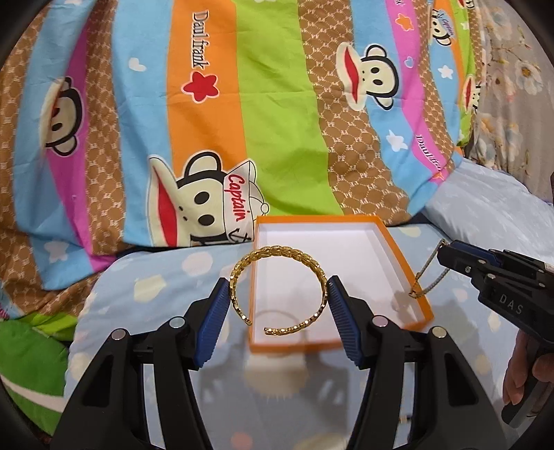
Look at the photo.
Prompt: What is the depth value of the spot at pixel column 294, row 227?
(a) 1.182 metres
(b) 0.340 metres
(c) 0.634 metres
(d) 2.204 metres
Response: (b) 0.340 metres

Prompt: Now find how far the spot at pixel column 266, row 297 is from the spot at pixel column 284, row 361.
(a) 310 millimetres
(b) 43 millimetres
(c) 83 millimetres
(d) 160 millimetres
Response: (c) 83 millimetres

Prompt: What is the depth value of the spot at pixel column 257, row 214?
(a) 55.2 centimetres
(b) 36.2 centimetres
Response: (b) 36.2 centimetres

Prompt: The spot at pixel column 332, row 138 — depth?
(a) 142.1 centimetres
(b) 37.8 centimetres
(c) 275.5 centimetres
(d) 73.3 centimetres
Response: (b) 37.8 centimetres

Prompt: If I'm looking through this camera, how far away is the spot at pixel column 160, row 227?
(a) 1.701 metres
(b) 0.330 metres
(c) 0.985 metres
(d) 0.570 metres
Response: (b) 0.330 metres

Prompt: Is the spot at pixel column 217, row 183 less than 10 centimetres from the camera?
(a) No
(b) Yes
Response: (a) No

